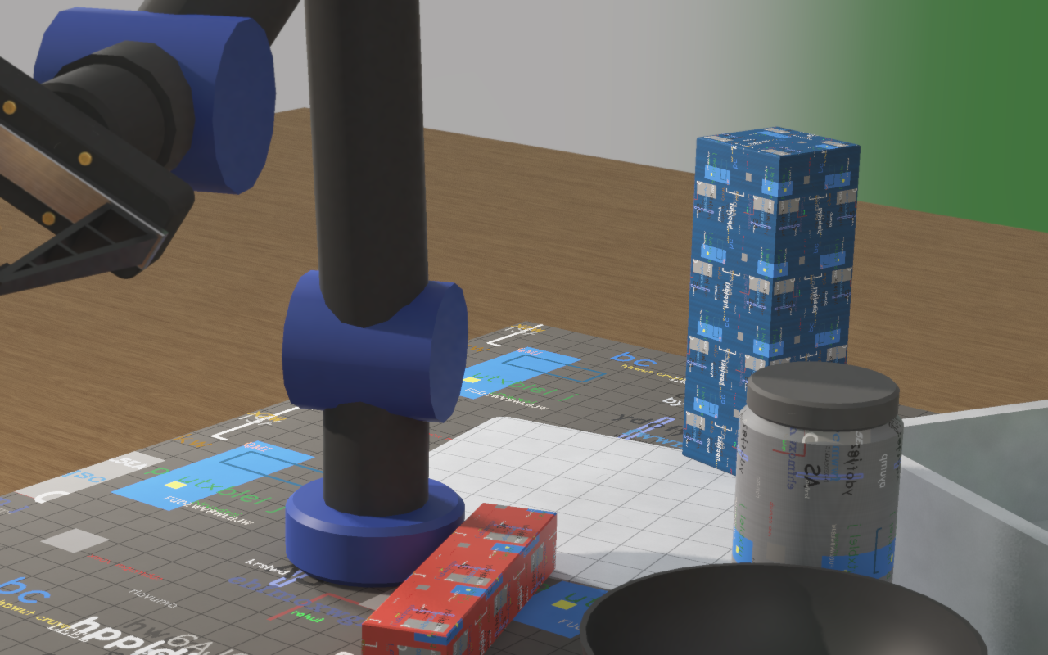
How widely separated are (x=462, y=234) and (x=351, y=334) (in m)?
4.664

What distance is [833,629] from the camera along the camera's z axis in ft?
3.693

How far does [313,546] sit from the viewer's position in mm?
1263

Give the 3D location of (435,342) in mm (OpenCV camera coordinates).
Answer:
(-48, 8, 1234)

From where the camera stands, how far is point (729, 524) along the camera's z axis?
1.372 metres

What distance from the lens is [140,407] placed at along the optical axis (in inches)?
174.76

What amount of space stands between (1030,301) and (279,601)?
435.0cm

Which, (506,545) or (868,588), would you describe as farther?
(506,545)

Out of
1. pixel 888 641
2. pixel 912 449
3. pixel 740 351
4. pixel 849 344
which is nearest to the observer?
pixel 888 641

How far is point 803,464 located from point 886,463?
4.4 cm

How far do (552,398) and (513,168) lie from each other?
513.4cm

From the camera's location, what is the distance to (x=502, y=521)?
4.160ft

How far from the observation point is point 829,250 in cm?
142.8

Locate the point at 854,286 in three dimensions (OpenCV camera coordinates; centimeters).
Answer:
(78.7, -9.7, 547.6)

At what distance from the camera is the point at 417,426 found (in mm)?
1268

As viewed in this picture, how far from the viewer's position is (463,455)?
58.33 inches

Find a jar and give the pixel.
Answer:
[819,468]

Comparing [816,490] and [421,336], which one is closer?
[816,490]
